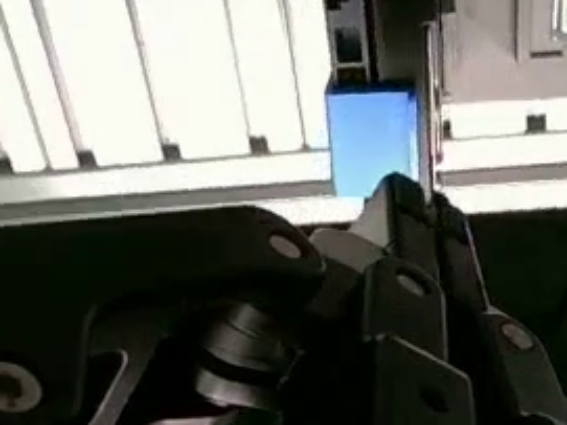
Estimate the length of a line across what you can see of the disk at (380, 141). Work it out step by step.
Actual size: about 2.0 cm
Opposite edges: (329, 141), (417, 141)
Apparent size = 417 - 329 = 88 px
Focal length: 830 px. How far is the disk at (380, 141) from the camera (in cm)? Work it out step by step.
Depth = focal length * actual size / apparent size = 830 * 2.0 / 88 = 18.9 cm
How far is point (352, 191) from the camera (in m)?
0.197
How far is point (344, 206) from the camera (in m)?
0.375
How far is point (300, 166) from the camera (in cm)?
36.7
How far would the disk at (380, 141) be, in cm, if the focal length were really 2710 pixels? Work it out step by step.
Depth = focal length * actual size / apparent size = 2710 * 2.0 / 88 = 61.6 cm
